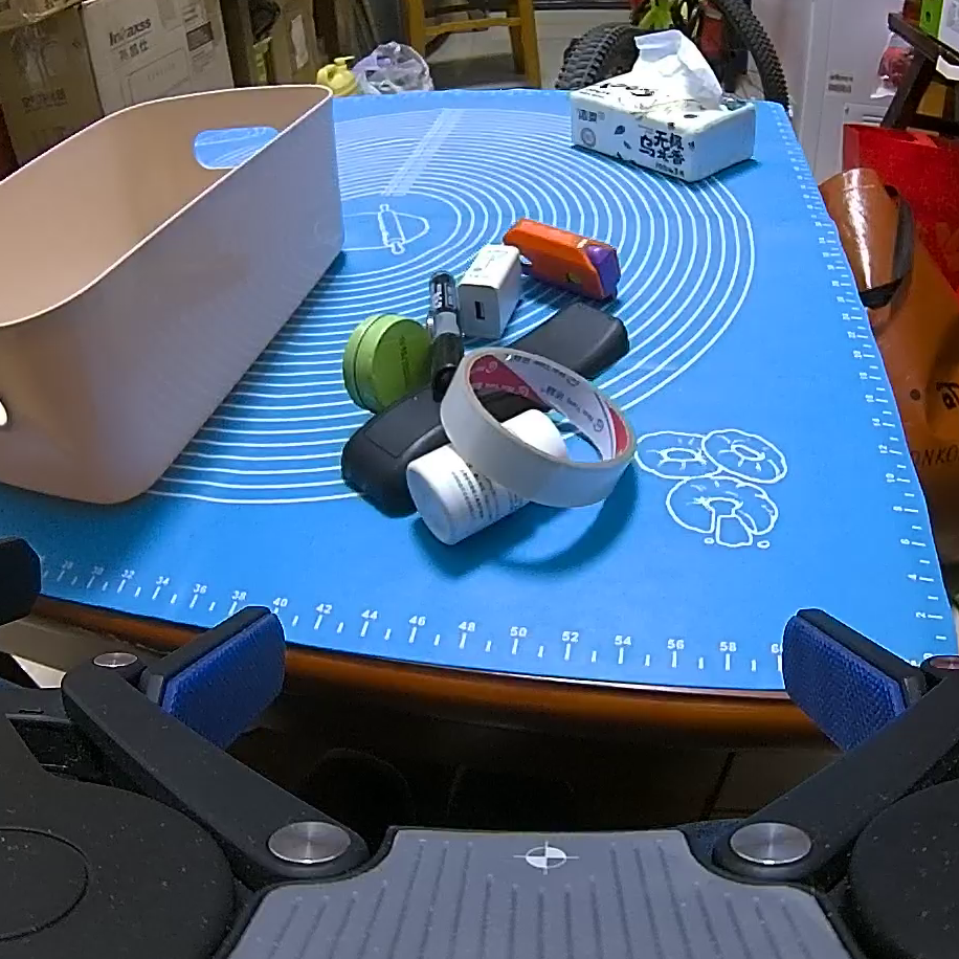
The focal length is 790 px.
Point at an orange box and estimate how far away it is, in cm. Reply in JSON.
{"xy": [561, 257], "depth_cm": 44.0}
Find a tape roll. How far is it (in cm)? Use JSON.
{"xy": [540, 440], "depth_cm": 31.6}
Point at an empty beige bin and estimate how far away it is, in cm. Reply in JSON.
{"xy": [111, 298], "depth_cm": 28.5}
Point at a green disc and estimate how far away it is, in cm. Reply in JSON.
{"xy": [383, 361], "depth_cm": 36.0}
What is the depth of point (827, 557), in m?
0.308
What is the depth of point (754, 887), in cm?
5.2
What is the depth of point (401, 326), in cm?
36.6
